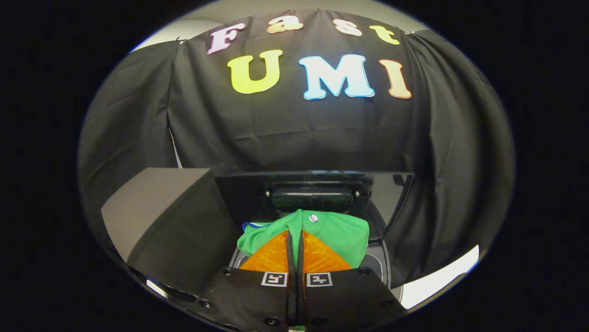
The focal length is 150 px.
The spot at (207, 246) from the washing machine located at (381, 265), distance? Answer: About 0.367 meters.
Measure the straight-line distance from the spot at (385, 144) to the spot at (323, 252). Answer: About 0.797 meters.
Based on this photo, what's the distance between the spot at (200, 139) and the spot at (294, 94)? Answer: About 0.638 meters.
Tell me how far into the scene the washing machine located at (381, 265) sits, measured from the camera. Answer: About 0.226 meters.
